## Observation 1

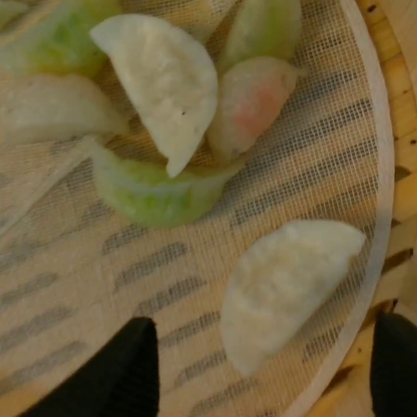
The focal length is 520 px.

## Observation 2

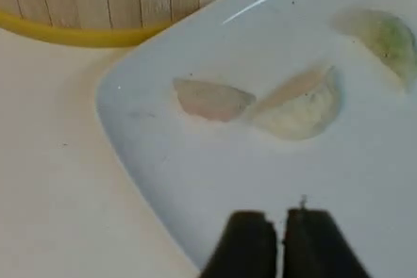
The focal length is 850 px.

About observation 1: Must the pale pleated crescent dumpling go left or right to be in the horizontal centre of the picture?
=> left
